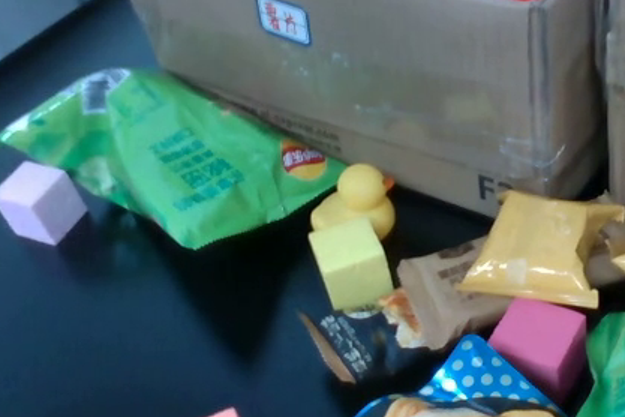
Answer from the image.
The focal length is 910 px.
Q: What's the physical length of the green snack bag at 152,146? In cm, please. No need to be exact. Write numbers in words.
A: sixteen centimetres
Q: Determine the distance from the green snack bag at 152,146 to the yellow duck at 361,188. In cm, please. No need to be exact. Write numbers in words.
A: thirteen centimetres
